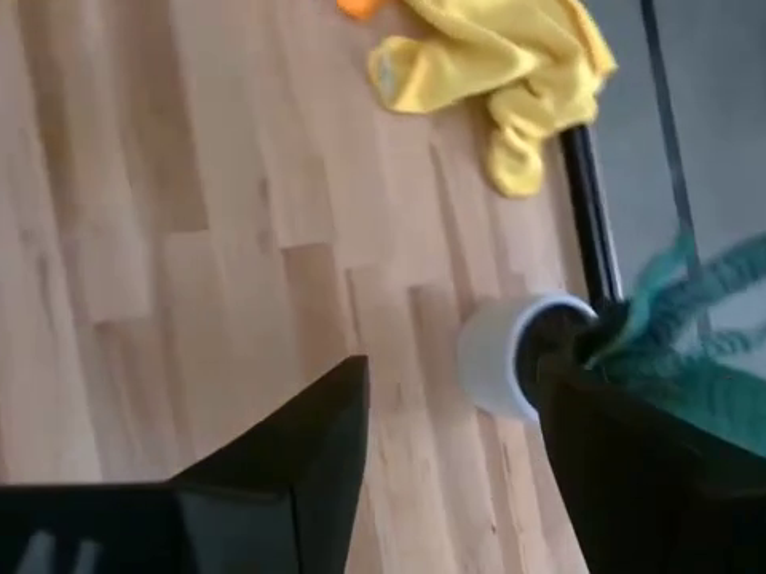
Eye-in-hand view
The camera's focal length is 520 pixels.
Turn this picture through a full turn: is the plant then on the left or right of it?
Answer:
Right.
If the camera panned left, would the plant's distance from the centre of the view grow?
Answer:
Yes.
